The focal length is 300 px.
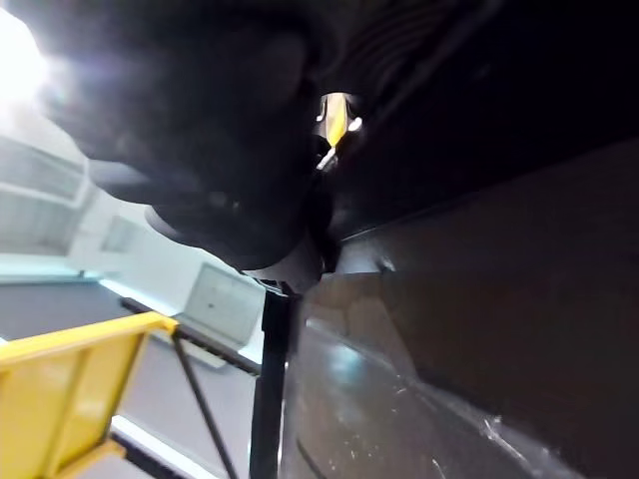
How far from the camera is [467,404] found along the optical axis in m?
0.06

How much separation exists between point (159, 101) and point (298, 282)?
0.07m

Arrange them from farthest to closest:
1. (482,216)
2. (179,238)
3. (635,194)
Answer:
(179,238), (482,216), (635,194)

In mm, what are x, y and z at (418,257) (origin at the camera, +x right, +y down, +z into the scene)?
(27, 2, 77)

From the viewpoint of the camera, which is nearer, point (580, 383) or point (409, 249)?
point (580, 383)

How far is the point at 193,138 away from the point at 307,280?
65 mm

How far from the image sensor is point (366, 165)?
7.6cm

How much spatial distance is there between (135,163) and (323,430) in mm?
135

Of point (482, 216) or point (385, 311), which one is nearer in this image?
point (482, 216)

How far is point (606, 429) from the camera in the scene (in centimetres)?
4.2

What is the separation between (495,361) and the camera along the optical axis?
0.06 metres

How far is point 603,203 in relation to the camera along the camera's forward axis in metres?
0.04

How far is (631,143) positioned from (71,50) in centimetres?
7.8

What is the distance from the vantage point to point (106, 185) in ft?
0.20

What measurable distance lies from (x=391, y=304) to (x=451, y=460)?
39mm

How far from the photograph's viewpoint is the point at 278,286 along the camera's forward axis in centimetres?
11.4

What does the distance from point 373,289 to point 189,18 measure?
0.08 metres

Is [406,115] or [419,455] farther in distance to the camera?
[419,455]

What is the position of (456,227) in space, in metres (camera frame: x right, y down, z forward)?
(0.031, -0.005, 0.065)

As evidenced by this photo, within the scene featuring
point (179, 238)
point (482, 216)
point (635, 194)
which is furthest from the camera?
point (179, 238)

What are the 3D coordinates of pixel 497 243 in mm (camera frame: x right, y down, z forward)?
(35, -1, 57)

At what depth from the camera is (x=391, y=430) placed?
0.09 meters

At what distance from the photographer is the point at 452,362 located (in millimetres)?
68
